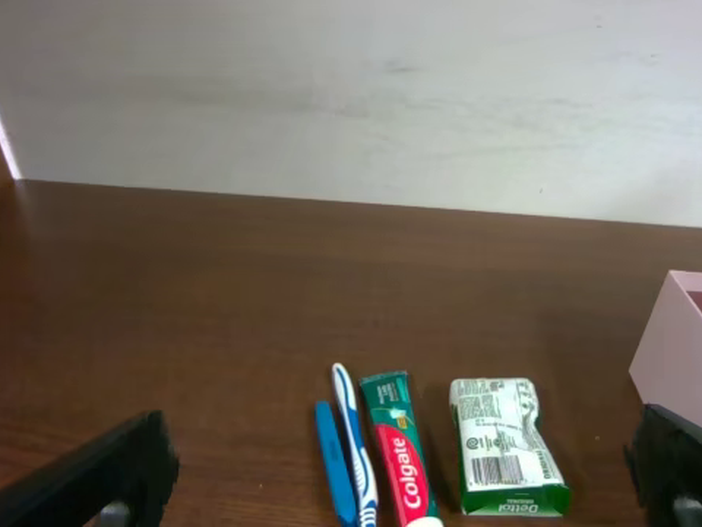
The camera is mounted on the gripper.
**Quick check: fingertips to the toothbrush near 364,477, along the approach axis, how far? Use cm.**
around 11.3 cm

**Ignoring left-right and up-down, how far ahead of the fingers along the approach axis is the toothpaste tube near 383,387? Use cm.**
around 18.7 cm

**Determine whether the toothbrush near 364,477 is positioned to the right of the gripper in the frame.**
no

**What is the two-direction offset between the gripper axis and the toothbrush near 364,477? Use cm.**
left: 2.3 cm, down: 15.0 cm

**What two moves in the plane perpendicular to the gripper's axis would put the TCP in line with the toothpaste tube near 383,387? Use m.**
left: 0.016 m, down: 0.148 m

